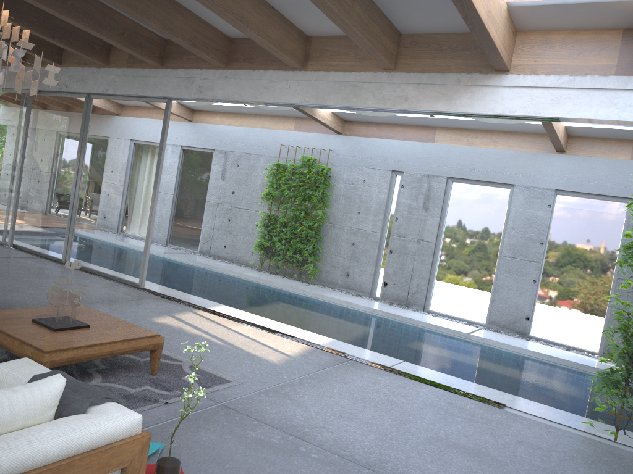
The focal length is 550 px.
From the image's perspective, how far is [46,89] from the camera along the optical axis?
29.6 feet

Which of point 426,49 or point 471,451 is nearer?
point 471,451

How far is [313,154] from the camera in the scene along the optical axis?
11341 mm

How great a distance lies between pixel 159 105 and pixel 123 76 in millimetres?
795

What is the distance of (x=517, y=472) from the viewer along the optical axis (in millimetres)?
3789

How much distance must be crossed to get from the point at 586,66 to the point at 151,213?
571cm

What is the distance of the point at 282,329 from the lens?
22.5 feet

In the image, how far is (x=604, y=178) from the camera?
28.0 ft

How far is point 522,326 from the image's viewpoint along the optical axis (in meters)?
9.07

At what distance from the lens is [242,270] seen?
37.6 ft

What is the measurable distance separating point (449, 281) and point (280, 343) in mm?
4618

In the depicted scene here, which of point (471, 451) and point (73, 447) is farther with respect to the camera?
point (471, 451)

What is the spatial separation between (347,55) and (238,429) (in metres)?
4.16

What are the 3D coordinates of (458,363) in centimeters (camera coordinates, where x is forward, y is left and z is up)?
(687, -179, -159)

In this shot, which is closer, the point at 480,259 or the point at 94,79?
the point at 94,79

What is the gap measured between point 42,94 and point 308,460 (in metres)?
8.39

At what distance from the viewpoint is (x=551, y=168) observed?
894cm

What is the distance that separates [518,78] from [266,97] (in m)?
2.94

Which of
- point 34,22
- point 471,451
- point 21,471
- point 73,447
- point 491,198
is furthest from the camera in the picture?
point 491,198

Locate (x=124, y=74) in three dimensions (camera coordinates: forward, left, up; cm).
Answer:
(800, 280, 237)

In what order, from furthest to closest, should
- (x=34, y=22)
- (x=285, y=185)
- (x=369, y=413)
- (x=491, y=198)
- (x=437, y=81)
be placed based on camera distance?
(x=285, y=185), (x=491, y=198), (x=34, y=22), (x=437, y=81), (x=369, y=413)

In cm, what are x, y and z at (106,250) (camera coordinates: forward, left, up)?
(830, 318, -21)

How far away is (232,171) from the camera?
12455mm
